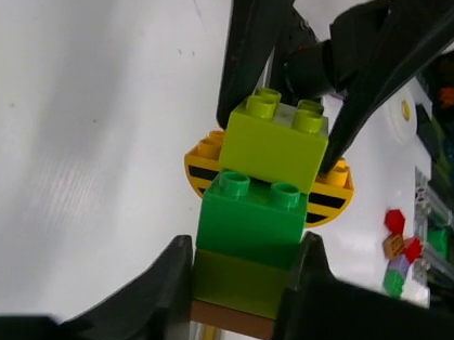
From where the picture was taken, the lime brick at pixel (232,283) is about 135 millimetres away.
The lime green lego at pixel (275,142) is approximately 31 millimetres in width.
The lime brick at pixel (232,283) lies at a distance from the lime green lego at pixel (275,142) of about 46 millimetres.
